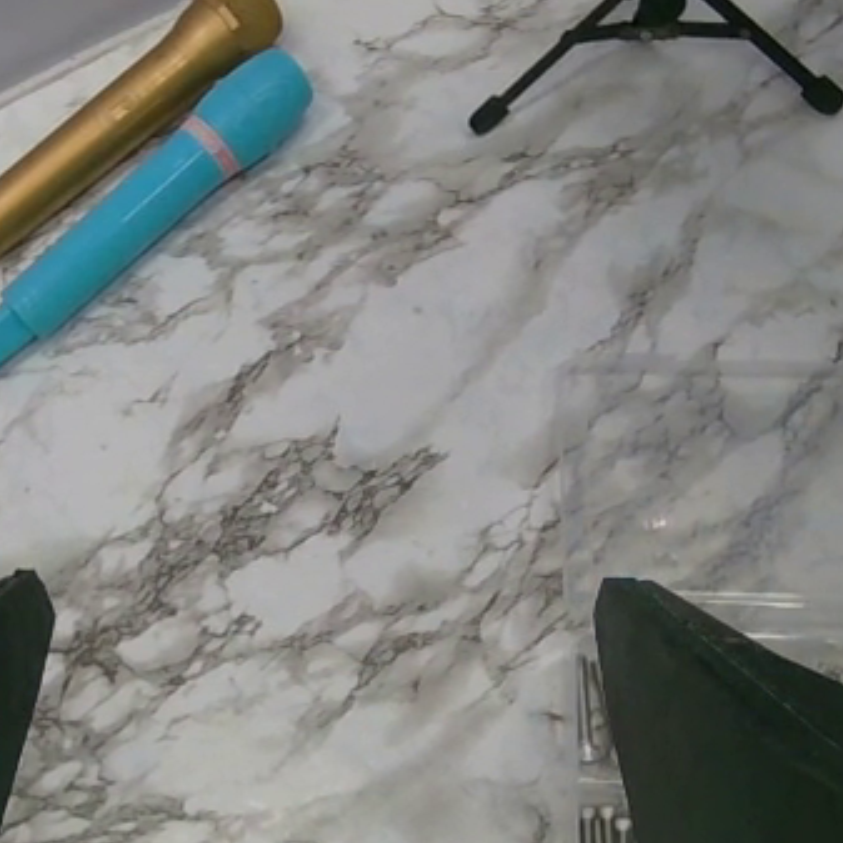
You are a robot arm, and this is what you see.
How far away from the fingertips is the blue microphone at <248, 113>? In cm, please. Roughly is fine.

43

